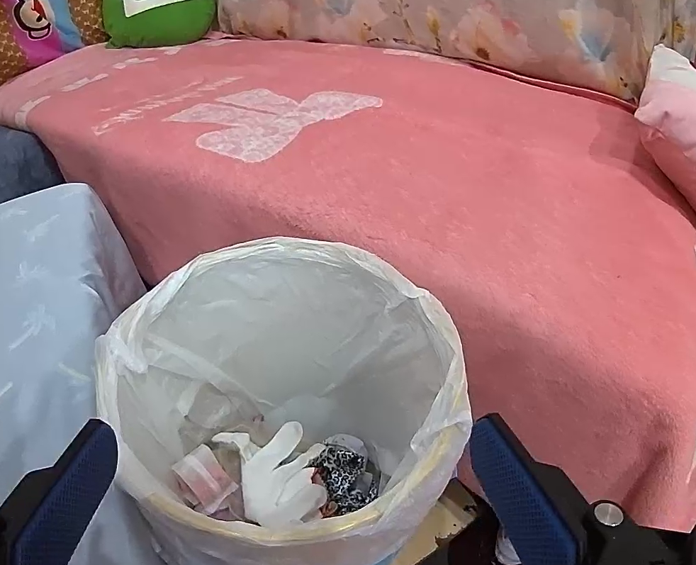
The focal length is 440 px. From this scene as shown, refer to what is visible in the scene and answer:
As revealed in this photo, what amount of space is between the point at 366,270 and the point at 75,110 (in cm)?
62.3

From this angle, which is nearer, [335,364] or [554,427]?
[554,427]

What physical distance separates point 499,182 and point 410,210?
120mm

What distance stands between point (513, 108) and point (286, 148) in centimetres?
37.7

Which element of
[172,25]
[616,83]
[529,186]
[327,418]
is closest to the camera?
[529,186]

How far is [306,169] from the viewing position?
0.43 m

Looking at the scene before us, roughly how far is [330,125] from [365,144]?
0.223 ft

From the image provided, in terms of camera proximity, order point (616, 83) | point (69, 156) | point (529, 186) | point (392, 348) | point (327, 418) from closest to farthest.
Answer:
point (392, 348) < point (529, 186) < point (327, 418) < point (69, 156) < point (616, 83)

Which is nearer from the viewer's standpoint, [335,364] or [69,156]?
[335,364]

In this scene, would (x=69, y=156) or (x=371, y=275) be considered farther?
(x=69, y=156)

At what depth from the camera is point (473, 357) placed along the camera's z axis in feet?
1.07

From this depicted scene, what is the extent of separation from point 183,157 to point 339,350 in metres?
0.27

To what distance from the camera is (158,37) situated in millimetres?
1039

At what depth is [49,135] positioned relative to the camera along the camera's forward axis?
2.065 feet

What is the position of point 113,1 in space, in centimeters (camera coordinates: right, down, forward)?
(-66.1, -85.2, 96.9)

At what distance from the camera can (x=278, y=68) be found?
2.439 feet

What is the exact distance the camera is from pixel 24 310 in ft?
1.02

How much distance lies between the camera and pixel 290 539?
0.605 feet

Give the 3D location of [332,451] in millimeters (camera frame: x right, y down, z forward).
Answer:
(-12, 158, 392)

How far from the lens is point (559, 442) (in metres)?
0.30

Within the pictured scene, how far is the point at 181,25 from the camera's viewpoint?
1049 mm

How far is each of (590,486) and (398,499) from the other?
0.20 metres

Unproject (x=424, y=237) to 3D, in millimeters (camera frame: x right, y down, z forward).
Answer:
(62, -36, 347)
